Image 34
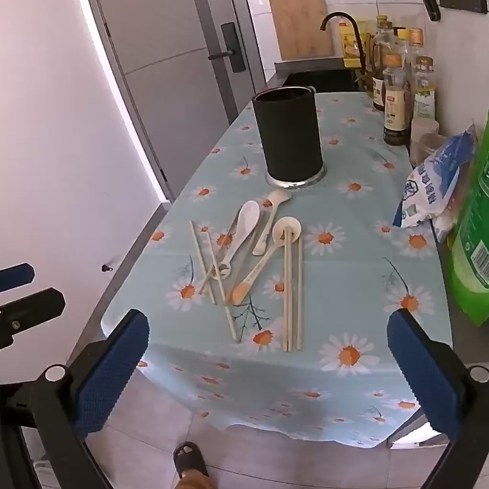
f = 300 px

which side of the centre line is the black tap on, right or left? right
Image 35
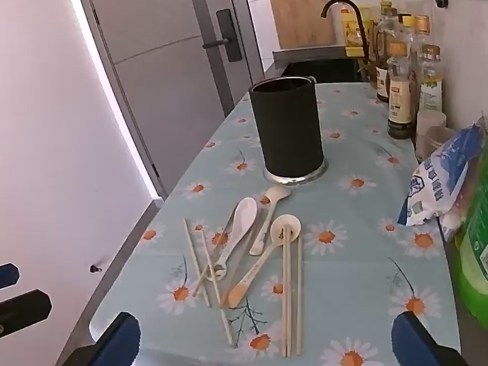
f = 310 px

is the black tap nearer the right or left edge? right
